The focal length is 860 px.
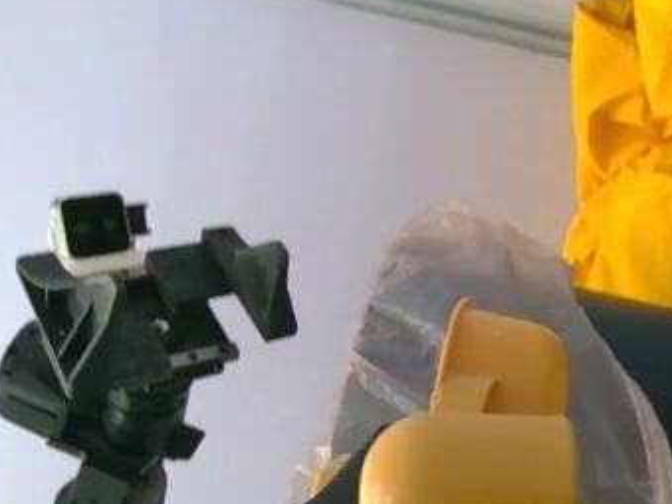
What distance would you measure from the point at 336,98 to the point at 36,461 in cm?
53.7

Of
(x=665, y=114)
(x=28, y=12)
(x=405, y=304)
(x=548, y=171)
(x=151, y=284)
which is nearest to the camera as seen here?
(x=405, y=304)

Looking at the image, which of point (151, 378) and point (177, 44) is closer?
point (151, 378)

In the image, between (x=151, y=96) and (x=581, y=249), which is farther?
(x=151, y=96)

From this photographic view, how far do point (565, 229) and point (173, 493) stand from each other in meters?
0.545

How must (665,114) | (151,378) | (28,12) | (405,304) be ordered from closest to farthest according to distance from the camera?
1. (405,304)
2. (151,378)
3. (665,114)
4. (28,12)

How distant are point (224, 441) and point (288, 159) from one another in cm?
33.0

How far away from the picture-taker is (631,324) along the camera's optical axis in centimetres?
42.9

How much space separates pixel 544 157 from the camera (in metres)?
0.993

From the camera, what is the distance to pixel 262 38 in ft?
3.382

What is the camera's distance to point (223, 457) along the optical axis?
3.257 ft

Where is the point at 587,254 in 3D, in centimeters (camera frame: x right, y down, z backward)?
(26.5, 0.2, -87.6)

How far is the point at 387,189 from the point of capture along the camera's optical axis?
1.005 meters

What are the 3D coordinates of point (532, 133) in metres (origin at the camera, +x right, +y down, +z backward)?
(0.231, -0.138, -0.996)

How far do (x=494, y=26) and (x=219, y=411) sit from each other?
541mm

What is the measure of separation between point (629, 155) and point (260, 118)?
0.418 metres

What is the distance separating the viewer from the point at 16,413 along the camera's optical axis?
617 mm

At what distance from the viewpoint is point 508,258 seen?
424 millimetres

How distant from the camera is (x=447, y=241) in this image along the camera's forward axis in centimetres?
45.5

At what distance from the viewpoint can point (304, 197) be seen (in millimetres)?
1012

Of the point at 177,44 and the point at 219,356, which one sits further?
the point at 177,44

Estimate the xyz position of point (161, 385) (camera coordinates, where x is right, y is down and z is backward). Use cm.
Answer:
(-10.8, 8.6, -56.0)

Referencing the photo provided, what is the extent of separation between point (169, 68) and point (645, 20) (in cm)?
53.9
